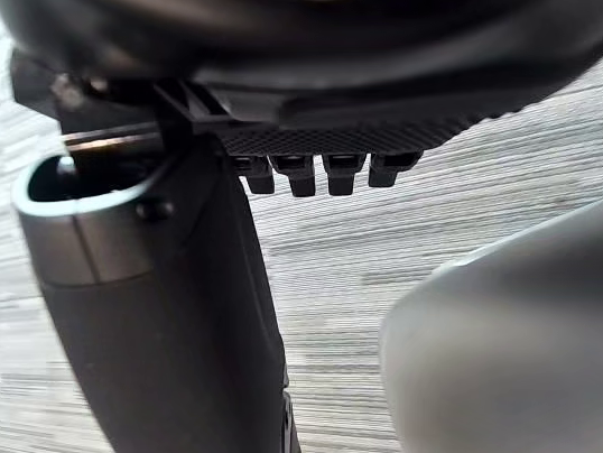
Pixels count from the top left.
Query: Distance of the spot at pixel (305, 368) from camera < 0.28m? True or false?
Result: False.
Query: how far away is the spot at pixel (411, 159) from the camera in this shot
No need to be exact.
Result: 0.09m.
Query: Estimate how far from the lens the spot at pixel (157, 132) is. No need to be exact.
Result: 0.05m.
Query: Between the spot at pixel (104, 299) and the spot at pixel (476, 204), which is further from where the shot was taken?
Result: The spot at pixel (476, 204).
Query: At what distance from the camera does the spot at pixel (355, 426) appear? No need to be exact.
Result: 0.52m.
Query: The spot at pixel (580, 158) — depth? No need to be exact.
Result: 0.45m.
